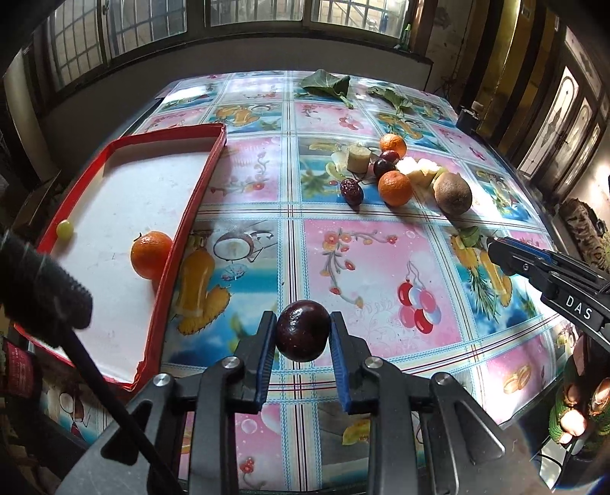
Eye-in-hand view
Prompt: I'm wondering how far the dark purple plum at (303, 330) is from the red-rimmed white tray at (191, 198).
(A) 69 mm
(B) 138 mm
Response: (B) 138 mm

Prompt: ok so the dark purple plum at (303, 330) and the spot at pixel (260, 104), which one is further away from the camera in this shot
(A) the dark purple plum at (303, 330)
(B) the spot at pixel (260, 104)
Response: (B) the spot at pixel (260, 104)

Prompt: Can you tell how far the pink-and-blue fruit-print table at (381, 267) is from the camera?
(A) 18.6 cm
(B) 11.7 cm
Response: (A) 18.6 cm

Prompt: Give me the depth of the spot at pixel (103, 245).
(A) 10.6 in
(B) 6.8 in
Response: (B) 6.8 in

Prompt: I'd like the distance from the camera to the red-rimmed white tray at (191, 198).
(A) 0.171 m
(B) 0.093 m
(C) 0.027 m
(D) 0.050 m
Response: (A) 0.171 m

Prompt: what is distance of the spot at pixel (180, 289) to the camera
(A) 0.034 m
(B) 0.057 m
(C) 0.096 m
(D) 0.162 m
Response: (D) 0.162 m

